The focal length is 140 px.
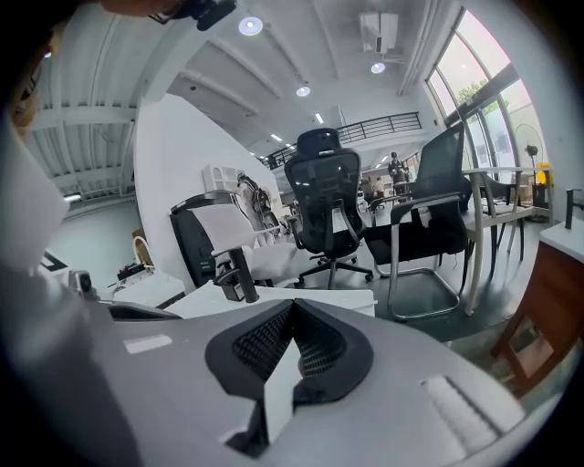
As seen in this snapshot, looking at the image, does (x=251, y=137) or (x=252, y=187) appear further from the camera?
(x=251, y=137)

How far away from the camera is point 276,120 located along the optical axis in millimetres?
4964

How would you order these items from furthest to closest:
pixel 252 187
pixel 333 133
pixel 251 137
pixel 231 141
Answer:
pixel 251 137 → pixel 231 141 → pixel 252 187 → pixel 333 133

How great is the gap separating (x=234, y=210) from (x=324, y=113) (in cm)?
599.4

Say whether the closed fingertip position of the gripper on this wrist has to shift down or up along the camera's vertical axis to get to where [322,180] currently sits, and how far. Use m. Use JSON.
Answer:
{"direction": "up", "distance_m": 0.371}

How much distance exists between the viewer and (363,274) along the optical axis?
1.110 m

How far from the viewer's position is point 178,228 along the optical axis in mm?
1091

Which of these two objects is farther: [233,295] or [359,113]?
[359,113]

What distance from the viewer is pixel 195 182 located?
81.71 inches

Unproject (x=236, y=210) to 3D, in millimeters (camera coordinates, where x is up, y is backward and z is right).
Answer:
(190, -1183, -522)

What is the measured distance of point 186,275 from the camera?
1.110 metres

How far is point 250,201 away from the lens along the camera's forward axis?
2.294 metres

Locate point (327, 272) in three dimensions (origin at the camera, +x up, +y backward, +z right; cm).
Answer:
(-41.5, -133.4, 32.9)

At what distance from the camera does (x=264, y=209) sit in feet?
7.941

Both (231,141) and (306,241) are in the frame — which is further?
(231,141)

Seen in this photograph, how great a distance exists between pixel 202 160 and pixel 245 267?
114.10 inches

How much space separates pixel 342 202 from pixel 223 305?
2.669 ft

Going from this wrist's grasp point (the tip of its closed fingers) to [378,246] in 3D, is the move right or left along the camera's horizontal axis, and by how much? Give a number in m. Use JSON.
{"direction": "right", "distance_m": 0.426}

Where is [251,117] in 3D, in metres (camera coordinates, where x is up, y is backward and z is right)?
(5.018, -4.878, -1.893)

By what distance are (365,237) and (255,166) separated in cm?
399.1

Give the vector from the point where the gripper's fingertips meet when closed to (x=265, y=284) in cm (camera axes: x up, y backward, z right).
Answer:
(-34.5, -87.4, -21.3)

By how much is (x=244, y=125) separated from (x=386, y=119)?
5839 mm

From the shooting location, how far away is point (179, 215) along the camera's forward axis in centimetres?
105.6

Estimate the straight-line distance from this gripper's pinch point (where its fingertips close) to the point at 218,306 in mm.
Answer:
422

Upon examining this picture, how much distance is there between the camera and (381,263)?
1.782 feet

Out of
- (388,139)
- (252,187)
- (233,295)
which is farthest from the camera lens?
(388,139)

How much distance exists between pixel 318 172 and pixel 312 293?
69.4 centimetres
